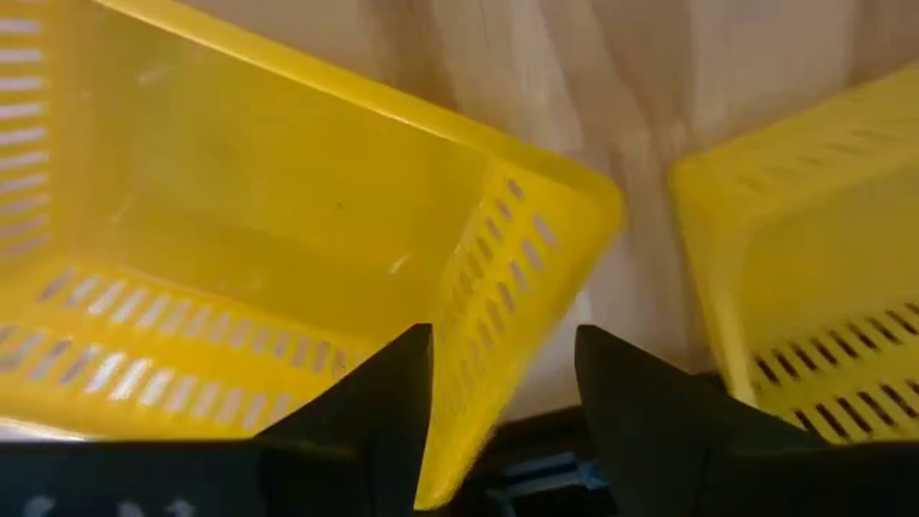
wrist cam up-down from the tool axis to the yellow basket at 260,213 ... Up: 1.7 cm
required lateral move for the yellow basket at 260,213 ... Left
the yellow basket at 260,213 forward offset from the gripper tips along the gripper's pointing direction ... 6.0 cm
